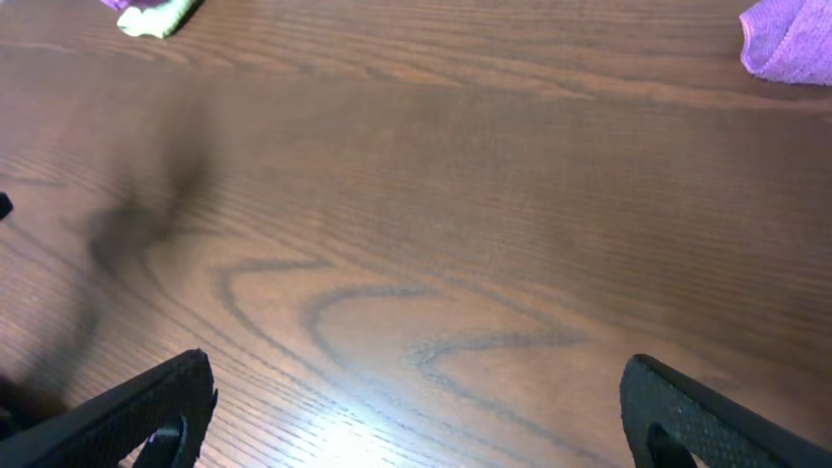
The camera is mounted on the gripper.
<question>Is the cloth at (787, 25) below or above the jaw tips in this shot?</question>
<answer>above</answer>
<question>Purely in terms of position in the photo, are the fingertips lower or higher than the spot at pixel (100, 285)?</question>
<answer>lower</answer>
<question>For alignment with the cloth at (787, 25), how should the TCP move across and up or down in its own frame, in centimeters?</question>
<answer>right 23.9 / up 8.0</answer>
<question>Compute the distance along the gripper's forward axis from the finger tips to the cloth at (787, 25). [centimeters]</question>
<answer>23.0</answer>
